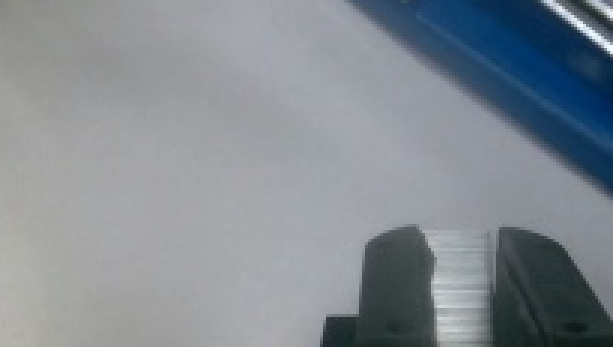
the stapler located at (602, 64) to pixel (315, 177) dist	6.7 centimeters
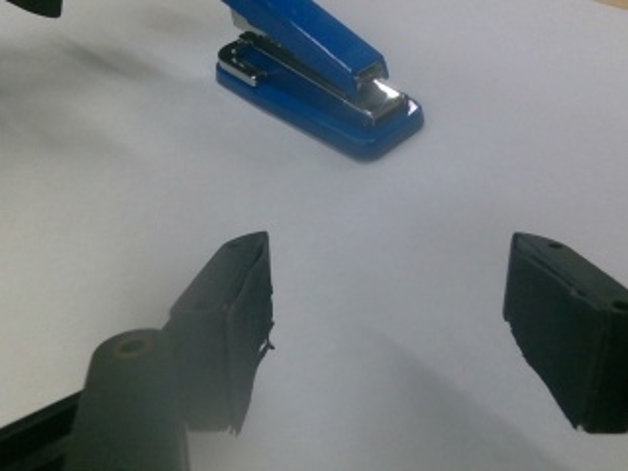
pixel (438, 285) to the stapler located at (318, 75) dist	12.7 centimeters
